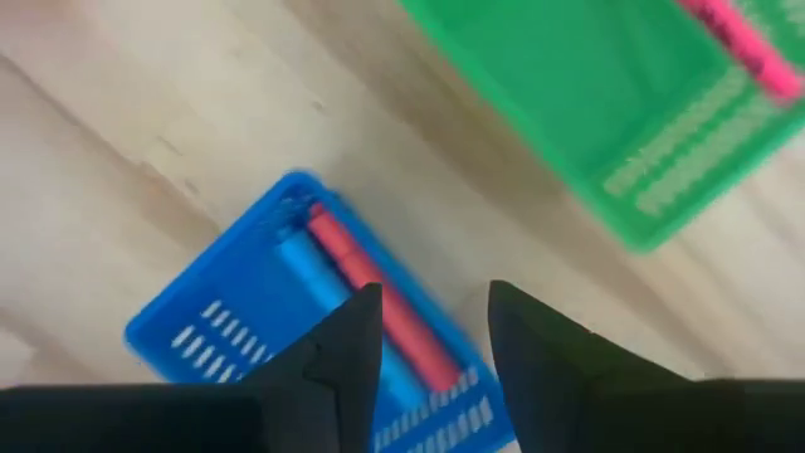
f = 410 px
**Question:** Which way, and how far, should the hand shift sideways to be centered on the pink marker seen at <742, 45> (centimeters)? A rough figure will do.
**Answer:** 12 cm right

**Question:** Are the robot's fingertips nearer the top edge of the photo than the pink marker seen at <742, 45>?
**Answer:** No

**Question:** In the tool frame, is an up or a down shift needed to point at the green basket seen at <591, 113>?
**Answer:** Up

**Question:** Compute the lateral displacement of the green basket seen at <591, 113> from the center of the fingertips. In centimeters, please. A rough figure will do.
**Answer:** 8 cm right

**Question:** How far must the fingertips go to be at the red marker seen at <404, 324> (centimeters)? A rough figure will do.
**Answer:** Around 11 cm

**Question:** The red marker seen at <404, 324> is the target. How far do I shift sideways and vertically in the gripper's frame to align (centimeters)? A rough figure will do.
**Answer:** 1 cm left and 7 cm down

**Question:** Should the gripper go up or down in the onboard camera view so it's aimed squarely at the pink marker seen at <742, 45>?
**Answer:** Up

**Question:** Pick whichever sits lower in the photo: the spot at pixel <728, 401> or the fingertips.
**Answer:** The spot at pixel <728, 401>

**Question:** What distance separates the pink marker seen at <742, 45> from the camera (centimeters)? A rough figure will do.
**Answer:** Around 15 cm

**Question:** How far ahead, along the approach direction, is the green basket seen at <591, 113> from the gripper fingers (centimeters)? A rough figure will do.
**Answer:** Around 11 cm

